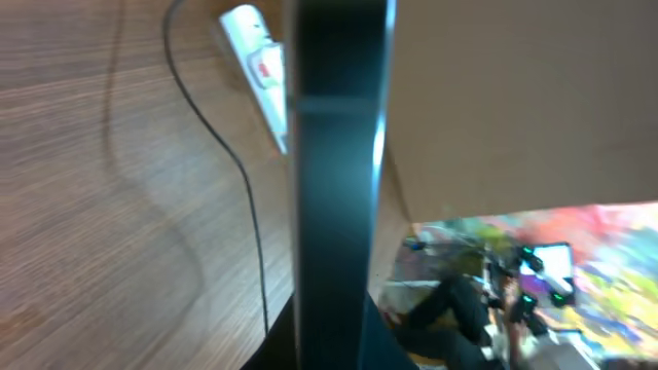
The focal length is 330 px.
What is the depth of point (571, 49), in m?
0.632
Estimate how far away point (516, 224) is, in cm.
230.1
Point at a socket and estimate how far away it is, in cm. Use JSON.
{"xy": [256, 71], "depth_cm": 43.2}
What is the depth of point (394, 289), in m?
2.426
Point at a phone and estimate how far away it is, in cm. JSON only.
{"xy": [334, 185], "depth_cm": 5.0}
